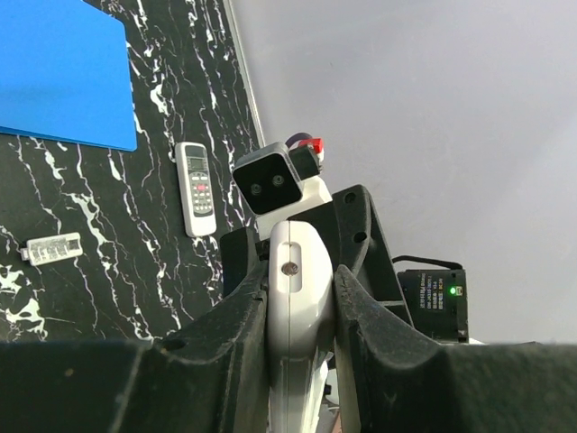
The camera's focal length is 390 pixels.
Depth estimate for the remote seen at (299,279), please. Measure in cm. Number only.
11.4
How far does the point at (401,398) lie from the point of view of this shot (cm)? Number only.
4.9
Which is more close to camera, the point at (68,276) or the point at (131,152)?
point at (68,276)
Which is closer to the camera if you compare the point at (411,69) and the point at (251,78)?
point at (411,69)
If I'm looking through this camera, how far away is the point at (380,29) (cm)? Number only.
67.6
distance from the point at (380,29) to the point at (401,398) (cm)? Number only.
73.4
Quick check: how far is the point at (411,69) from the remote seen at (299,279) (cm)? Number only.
66.0
